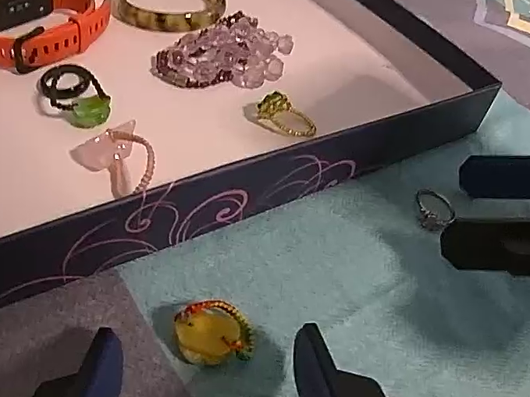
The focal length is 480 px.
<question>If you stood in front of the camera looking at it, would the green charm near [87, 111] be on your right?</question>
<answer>yes</answer>
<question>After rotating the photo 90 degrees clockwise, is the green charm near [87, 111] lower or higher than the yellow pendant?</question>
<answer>higher</answer>
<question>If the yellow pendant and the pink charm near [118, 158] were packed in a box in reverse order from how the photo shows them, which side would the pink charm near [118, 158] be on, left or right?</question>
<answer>right</answer>
